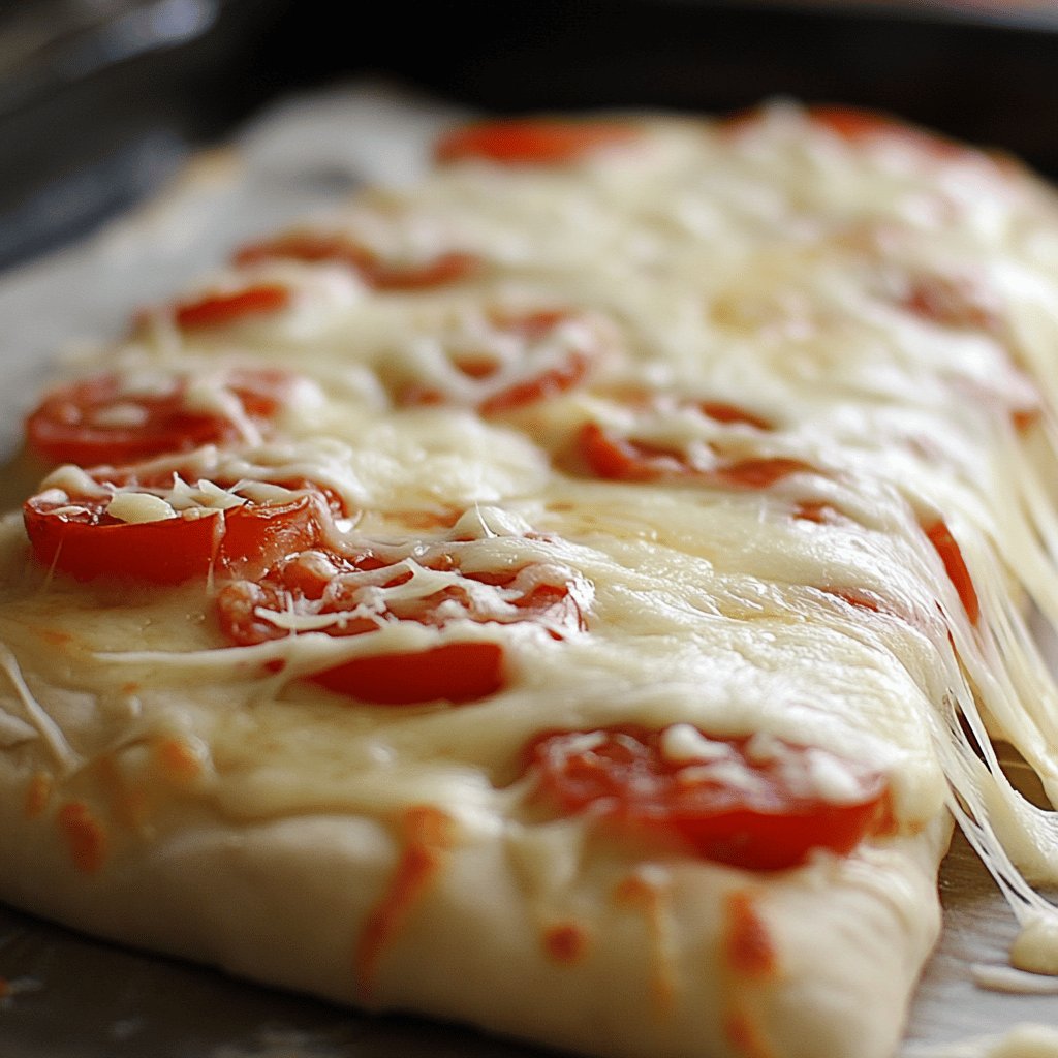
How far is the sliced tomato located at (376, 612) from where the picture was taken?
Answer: about 28.3 cm
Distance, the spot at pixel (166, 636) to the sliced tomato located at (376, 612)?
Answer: about 2.6 cm
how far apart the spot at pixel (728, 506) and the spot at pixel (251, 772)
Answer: about 7.9 cm
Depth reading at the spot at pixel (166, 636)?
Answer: about 28.6 cm
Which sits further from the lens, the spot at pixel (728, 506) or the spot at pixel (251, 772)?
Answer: the spot at pixel (728, 506)
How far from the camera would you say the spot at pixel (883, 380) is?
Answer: about 36.0 cm
